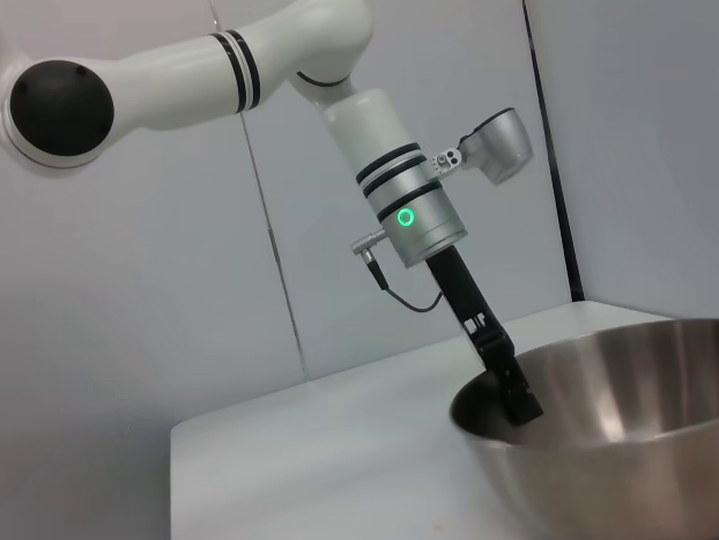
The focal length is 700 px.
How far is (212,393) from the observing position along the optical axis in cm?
87.9

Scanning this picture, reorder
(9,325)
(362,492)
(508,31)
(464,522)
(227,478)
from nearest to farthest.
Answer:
(464,522), (362,492), (227,478), (9,325), (508,31)

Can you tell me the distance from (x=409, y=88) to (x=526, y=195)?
0.729 feet

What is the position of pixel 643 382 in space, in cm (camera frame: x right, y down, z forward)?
(21.7, 8.6, 53.7)

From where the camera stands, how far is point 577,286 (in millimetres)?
1009

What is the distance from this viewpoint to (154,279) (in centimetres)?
84.2

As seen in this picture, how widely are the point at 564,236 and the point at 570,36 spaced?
273 millimetres

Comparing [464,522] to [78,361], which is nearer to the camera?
[464,522]

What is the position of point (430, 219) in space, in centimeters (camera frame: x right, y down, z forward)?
(5.2, -3.7, 51.0)

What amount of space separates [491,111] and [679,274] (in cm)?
31.5

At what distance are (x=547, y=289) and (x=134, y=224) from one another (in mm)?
562

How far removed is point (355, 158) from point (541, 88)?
51.1 cm

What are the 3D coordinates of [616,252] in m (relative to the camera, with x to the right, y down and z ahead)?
(0.332, -0.022, 0.906)

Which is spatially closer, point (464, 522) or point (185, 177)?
point (464, 522)

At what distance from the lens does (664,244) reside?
2.671 feet

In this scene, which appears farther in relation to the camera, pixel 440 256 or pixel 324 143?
pixel 324 143

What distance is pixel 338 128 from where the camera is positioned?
21.10 inches

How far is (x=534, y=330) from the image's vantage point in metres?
0.918

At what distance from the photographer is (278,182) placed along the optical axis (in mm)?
869

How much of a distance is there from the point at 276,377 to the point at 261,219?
205 mm

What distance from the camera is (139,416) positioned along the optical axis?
856mm

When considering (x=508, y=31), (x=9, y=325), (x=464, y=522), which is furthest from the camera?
(x=508, y=31)

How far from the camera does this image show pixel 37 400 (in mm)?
819
